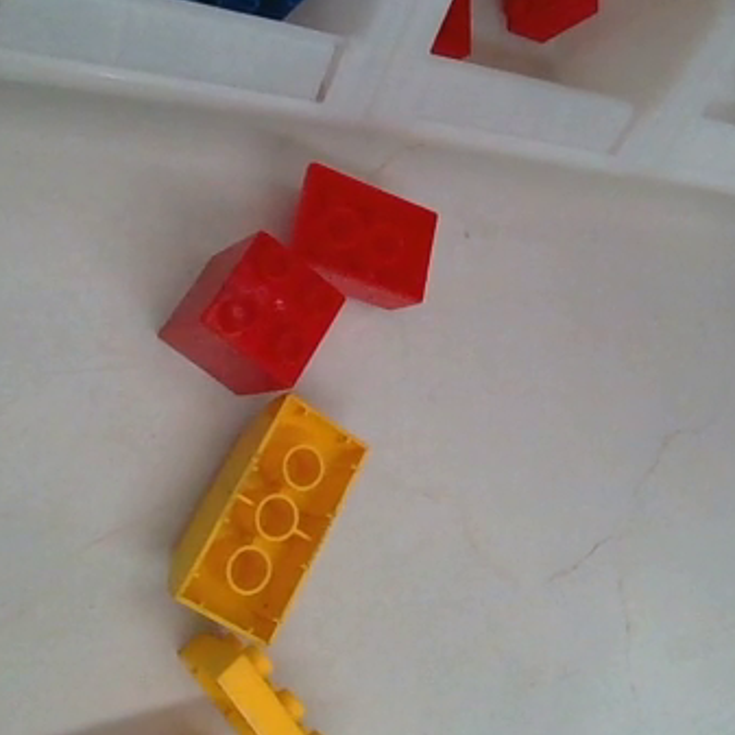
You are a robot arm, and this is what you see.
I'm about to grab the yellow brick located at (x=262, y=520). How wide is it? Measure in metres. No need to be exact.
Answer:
0.04 m.
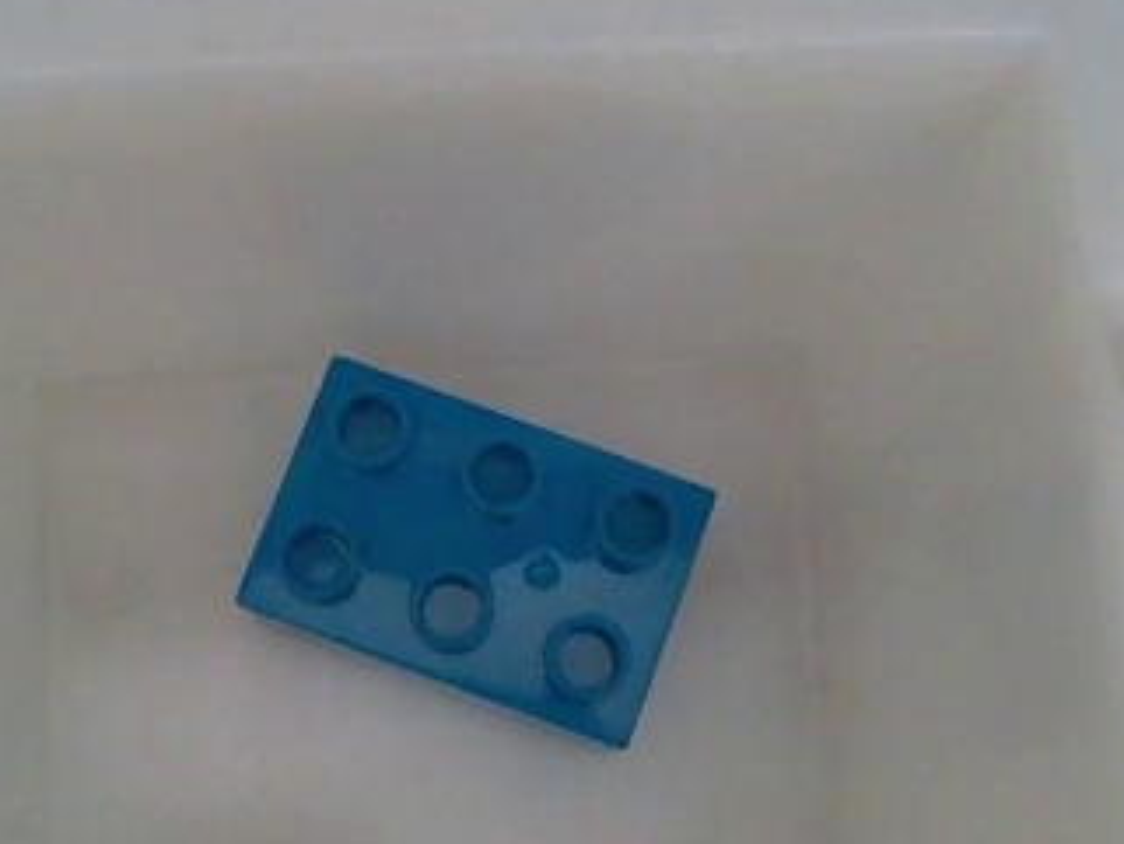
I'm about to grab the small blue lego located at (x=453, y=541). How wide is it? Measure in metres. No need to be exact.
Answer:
0.03 m.
